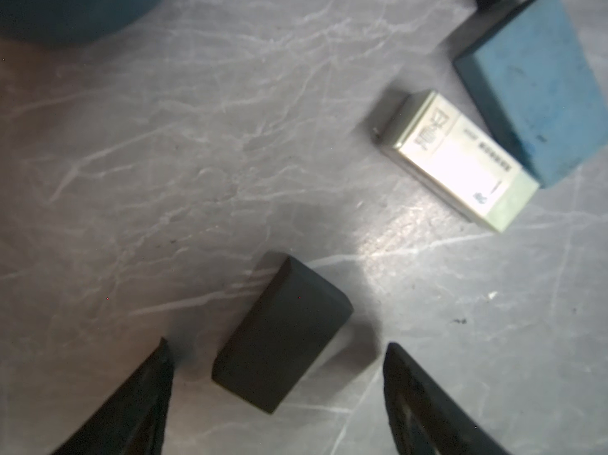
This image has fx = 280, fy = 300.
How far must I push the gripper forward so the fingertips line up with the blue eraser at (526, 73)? approx. 1.8 centimetres
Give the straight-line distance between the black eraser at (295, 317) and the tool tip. approx. 1.9 centimetres
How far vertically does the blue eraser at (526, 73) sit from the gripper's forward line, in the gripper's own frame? 8.3 centimetres up
